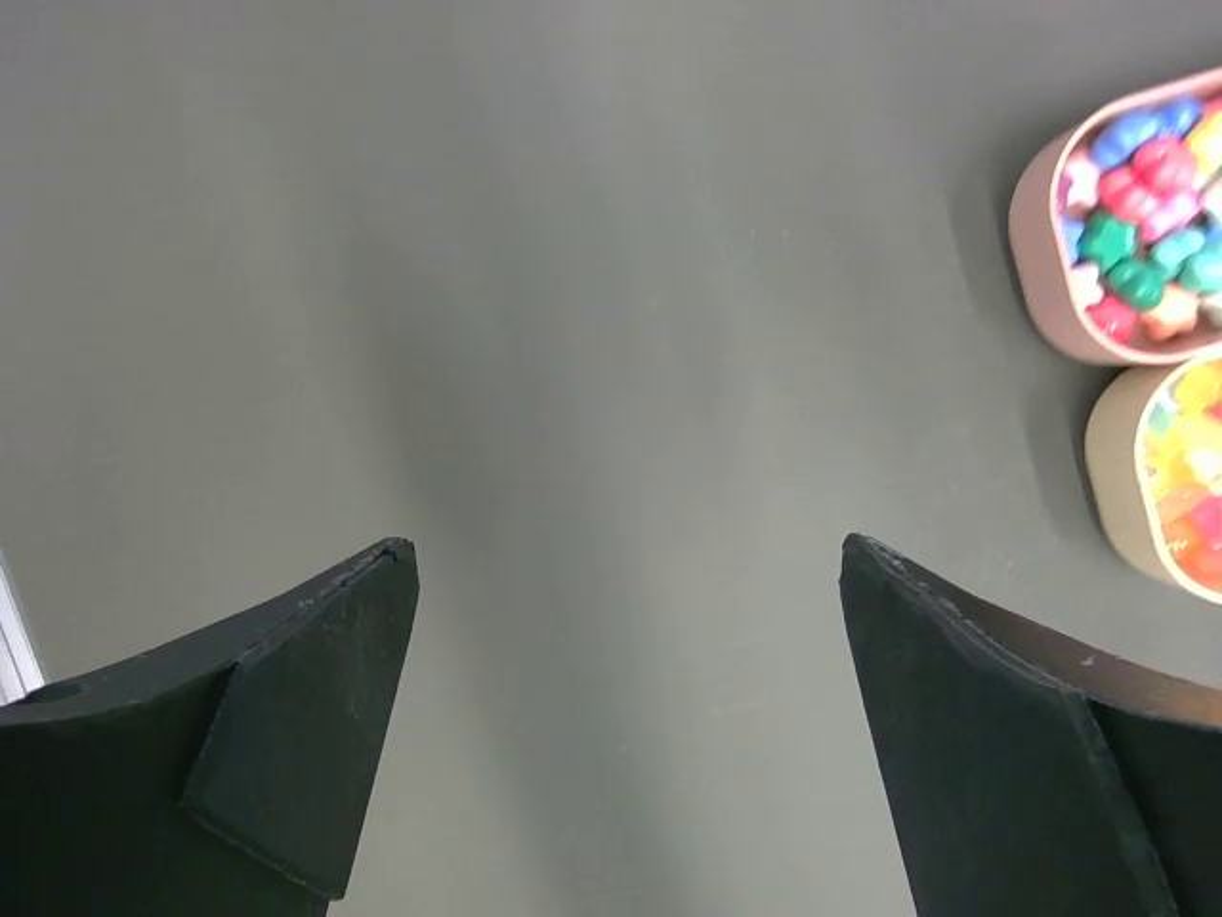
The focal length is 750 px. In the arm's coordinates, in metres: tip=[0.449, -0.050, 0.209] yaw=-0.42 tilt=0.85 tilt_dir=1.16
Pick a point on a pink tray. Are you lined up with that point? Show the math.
Pink tray: at (1037, 243)
Spot straight below the gripper: (636, 495)
Gap right in the picture ≈ 0.164 m
Gap up in the picture ≈ 0.103 m
Picture right, in the arm's axes = (cos(yaw), sin(yaw)) = (cos(-0.42), sin(-0.42)) = (0.913, -0.408)
Picture up, in the arm's axes = (-sin(yaw), cos(yaw)) = (0.408, 0.913)
Move = gap right · picture right + gap up · picture up = 0.164 · (0.913, -0.408) + 0.103 · (0.408, 0.913) = (0.192, 0.027) m
Target = tip + move = (0.449, -0.050) + (0.192, 0.027) = (0.641, -0.023) m
Distance to move = √(0.192² + 0.027²) = 0.194 m
Lined up (within 0.02 m)? 0.194 ≥ 0.02, so no
